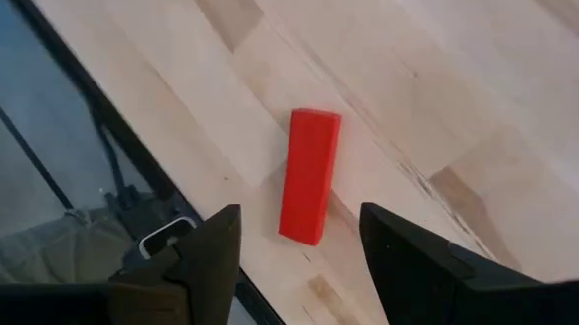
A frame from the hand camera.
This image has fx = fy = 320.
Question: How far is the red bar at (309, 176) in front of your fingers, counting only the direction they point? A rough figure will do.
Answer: 68 millimetres

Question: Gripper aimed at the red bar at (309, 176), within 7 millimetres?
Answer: no

